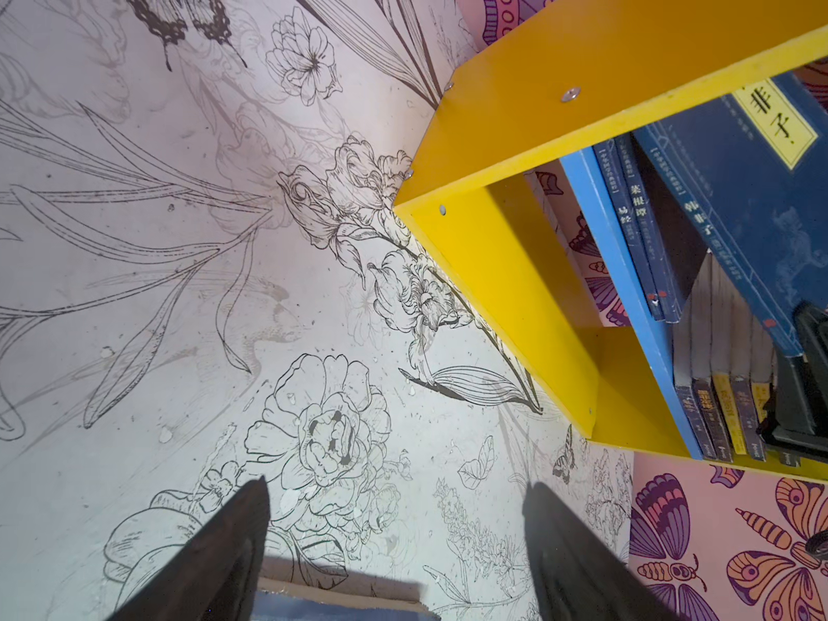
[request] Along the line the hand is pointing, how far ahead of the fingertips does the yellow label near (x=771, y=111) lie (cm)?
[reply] 19.1 cm
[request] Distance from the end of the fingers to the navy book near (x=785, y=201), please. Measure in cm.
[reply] 31.2 cm
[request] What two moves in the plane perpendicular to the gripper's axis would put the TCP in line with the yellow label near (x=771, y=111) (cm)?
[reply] 25.0 cm right, 9.1 cm up
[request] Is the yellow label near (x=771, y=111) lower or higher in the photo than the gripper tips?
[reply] higher
